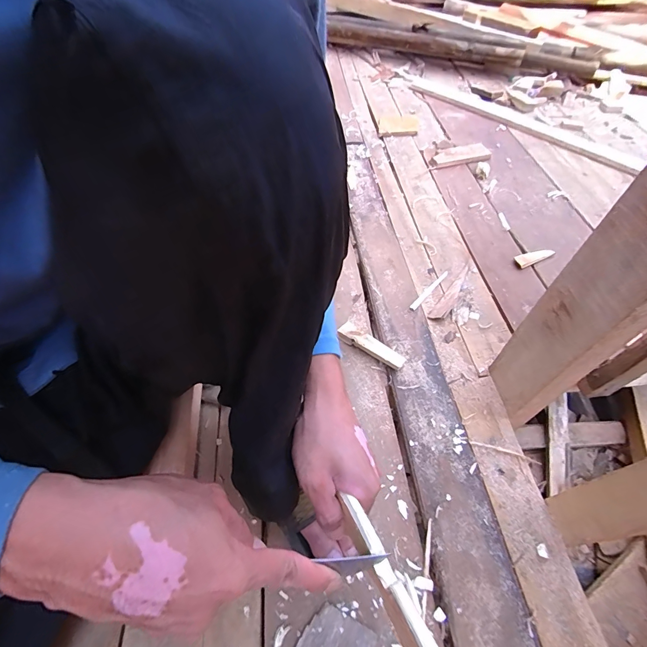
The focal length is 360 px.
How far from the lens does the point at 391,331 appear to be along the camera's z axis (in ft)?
2.086

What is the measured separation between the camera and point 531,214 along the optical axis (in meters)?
0.870

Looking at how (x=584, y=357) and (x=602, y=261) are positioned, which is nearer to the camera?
(x=602, y=261)

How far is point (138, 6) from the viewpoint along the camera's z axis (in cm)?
10.4

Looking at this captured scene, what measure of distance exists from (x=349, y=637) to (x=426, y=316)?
0.474m

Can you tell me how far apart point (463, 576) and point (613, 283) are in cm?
36.1

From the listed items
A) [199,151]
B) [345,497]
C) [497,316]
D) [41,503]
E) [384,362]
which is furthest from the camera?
[497,316]

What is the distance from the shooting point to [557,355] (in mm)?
435

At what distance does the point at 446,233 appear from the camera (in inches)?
32.22

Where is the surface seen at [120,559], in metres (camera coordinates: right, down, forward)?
(-0.100, 0.117, 0.178)

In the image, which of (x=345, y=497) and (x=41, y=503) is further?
(x=345, y=497)

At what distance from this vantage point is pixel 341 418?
311 millimetres

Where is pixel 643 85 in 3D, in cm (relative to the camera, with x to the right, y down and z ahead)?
(120.5, -89.6, 135.4)

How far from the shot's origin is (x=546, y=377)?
46.0 centimetres

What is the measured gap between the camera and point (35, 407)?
312mm

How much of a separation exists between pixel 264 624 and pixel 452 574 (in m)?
0.221

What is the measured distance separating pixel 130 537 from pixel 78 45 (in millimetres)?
204

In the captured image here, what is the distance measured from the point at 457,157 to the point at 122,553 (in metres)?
1.114

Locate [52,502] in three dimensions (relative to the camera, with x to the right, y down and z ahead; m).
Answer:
(-0.130, 0.087, 0.174)

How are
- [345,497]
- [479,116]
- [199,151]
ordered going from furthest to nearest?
[479,116]
[345,497]
[199,151]

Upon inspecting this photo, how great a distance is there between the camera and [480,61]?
140.5cm

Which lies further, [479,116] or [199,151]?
[479,116]

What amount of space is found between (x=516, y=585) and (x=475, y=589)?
0.158 feet
